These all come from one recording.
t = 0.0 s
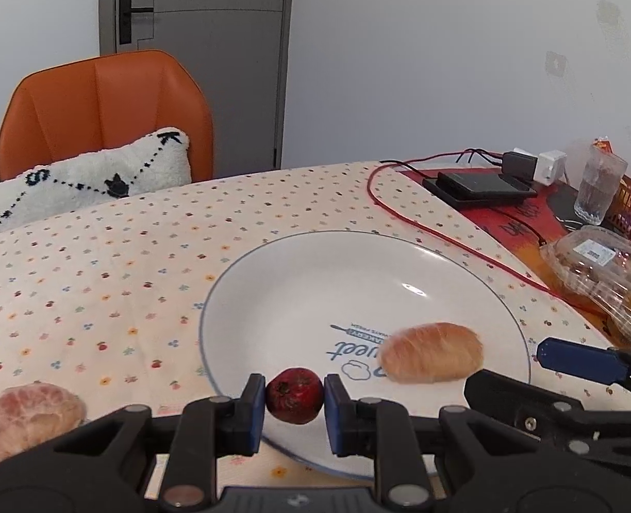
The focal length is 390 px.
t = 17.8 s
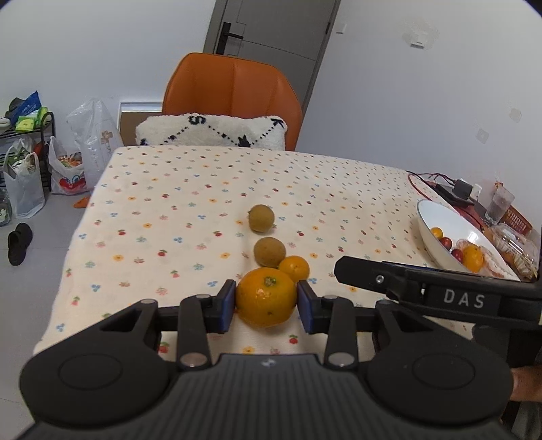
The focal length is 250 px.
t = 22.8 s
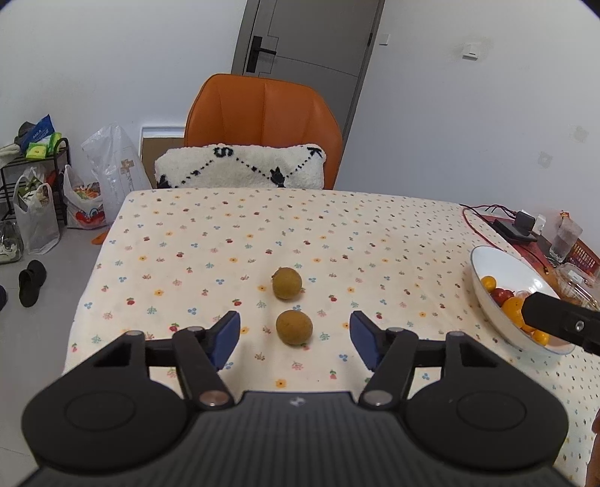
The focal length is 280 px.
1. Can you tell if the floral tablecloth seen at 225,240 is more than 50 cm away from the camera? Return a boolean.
false
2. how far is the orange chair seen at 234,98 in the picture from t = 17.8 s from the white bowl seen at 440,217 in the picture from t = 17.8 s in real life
71.9 cm
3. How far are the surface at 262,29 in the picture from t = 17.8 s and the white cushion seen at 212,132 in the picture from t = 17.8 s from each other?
129.8 cm
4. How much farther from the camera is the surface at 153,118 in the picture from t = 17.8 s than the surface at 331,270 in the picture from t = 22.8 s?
27.9 cm
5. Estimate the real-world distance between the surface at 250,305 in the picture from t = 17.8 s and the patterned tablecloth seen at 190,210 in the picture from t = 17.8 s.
15.0 cm
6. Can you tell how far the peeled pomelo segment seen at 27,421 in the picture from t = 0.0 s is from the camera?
16.0 cm
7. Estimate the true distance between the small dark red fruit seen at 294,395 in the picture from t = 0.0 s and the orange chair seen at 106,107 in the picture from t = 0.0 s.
83.3 cm
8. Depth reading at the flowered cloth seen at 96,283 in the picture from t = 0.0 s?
28.9 cm
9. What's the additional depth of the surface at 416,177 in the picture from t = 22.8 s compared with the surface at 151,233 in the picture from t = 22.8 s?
109.3 cm
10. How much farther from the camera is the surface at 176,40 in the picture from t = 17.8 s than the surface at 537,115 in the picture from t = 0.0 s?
42.2 cm
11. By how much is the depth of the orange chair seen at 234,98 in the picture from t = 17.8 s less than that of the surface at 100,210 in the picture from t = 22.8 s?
50.6 cm
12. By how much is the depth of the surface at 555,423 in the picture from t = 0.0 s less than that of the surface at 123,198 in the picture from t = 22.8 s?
116.9 cm
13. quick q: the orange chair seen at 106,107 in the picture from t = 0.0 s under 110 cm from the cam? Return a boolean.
true
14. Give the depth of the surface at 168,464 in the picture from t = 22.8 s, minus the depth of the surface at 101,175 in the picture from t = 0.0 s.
-61.7 cm
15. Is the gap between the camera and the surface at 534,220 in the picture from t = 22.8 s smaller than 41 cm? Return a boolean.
false
